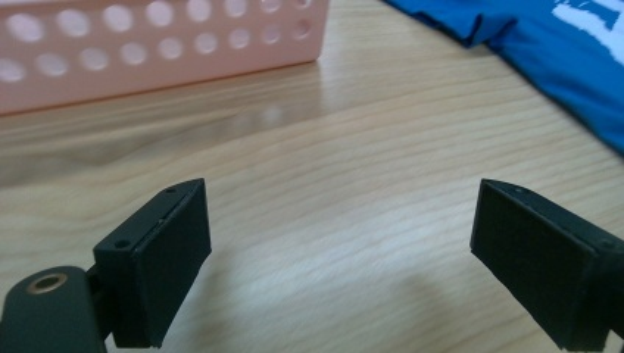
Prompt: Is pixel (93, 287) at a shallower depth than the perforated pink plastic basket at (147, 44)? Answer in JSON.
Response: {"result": true}

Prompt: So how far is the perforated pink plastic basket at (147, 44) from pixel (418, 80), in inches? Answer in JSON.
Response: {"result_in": 5.3}

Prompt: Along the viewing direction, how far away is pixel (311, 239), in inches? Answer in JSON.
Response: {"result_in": 4.7}

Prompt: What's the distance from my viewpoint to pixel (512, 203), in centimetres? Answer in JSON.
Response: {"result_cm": 7.6}

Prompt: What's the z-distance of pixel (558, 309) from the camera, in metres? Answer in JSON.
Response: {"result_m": 0.066}

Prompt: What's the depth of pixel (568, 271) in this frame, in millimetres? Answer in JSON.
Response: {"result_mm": 63}

